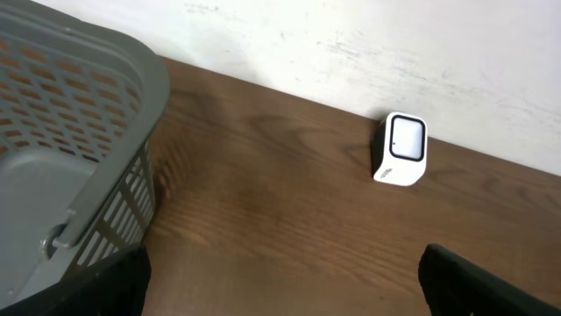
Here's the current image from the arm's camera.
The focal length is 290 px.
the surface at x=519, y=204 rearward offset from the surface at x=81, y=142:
195 mm
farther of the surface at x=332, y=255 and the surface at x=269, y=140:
the surface at x=269, y=140
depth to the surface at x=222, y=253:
445 mm
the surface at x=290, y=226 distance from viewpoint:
489 mm
